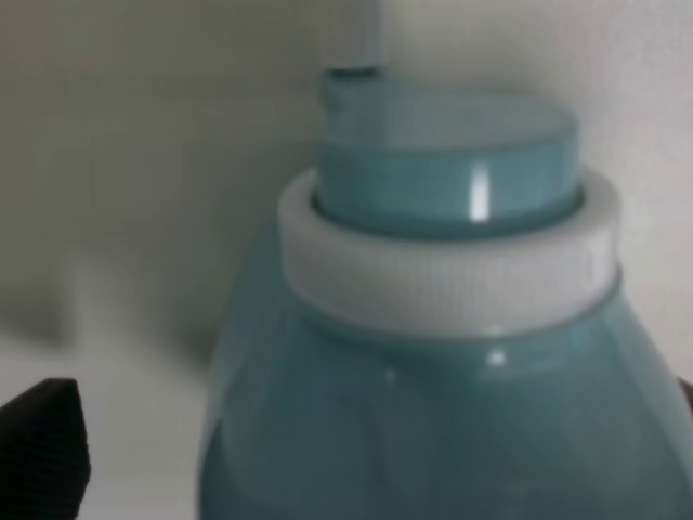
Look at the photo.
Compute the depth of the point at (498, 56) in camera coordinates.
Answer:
around 4.6 inches
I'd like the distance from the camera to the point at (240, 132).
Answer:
around 4.8 inches
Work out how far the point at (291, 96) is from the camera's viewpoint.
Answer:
around 4.7 inches
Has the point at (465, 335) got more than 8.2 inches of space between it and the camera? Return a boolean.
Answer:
false
